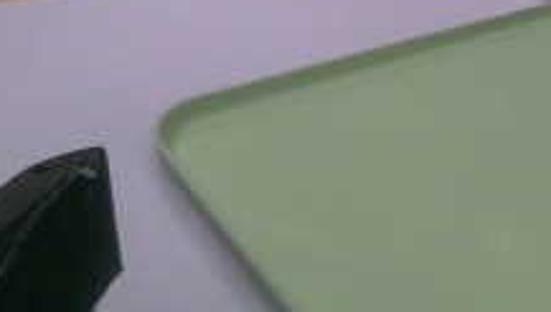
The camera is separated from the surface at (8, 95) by 32.1 centimetres.
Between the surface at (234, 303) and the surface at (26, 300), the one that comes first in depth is the surface at (26, 300).
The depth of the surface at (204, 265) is 22.3 centimetres.
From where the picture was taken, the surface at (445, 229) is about 23.8 centimetres away.
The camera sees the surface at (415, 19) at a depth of 43.3 centimetres.
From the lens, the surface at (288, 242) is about 23.1 centimetres away.
